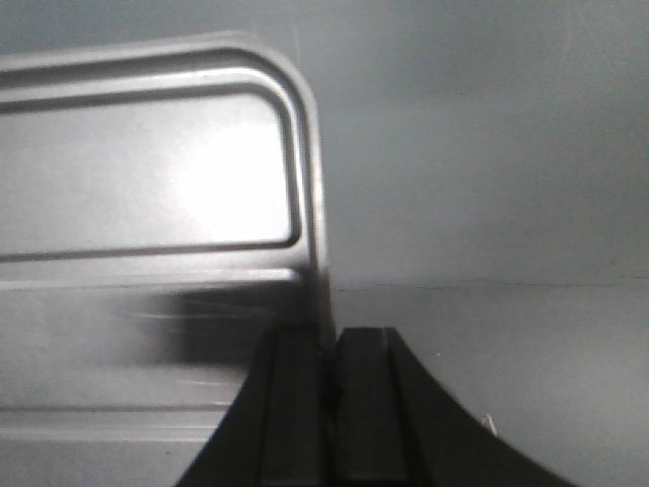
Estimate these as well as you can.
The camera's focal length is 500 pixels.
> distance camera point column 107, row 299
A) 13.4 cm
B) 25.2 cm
A
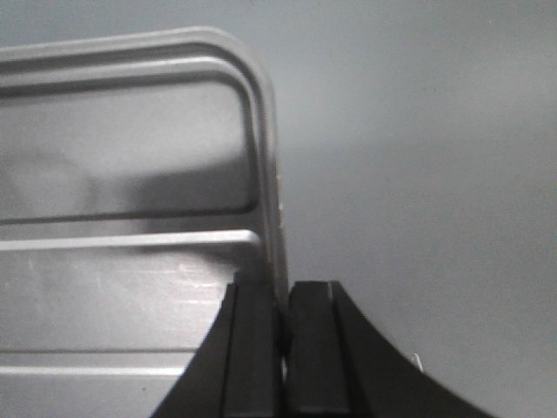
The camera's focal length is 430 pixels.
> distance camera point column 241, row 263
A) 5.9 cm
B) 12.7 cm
B
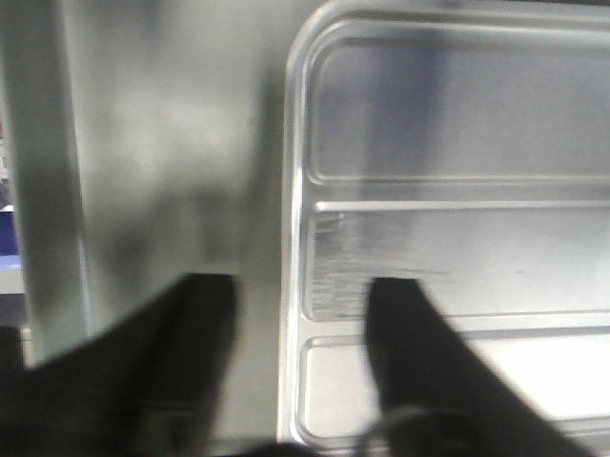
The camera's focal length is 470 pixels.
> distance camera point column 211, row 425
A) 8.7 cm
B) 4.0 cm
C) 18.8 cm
A
